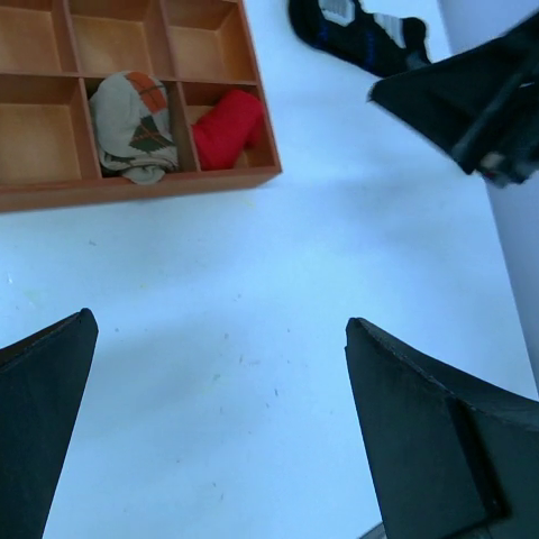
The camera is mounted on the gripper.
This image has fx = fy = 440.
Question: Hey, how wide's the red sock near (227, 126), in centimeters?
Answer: 4.8 cm

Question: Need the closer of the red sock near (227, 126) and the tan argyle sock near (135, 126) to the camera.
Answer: the tan argyle sock

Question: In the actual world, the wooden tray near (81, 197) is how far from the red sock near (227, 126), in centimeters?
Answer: 14.5 cm

